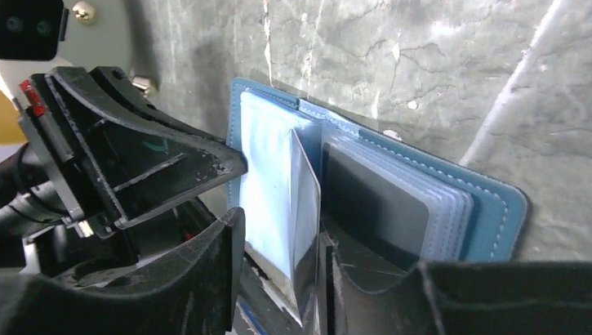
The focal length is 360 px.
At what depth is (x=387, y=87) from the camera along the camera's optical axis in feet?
0.393

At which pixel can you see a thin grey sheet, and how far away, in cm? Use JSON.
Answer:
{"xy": [306, 216], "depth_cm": 14.1}

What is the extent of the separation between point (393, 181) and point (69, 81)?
0.189 m

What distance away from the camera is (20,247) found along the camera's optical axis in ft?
0.885

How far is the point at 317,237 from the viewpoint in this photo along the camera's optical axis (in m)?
0.127

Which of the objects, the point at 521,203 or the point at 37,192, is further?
the point at 37,192

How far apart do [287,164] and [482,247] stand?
0.090 meters

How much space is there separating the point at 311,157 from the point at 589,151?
89 millimetres

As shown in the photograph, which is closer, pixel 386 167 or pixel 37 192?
pixel 386 167

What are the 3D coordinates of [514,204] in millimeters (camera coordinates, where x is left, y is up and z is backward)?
(-56, -9, -90)

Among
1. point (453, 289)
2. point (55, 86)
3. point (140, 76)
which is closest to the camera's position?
point (453, 289)

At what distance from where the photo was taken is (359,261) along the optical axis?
0.286 feet

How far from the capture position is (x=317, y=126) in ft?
0.485

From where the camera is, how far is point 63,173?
0.202m

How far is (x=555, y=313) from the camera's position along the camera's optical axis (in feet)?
0.103

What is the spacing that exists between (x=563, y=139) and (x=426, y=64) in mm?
41

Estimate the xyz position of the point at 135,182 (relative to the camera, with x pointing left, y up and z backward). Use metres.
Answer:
(0.098, -0.009, -0.215)

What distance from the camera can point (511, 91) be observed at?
86 mm
